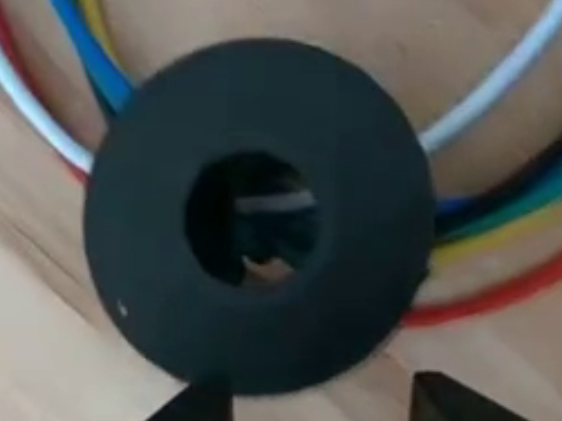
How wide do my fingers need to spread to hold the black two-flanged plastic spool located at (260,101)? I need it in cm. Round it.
6 centimetres.

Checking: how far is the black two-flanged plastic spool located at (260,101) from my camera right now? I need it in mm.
130 millimetres.

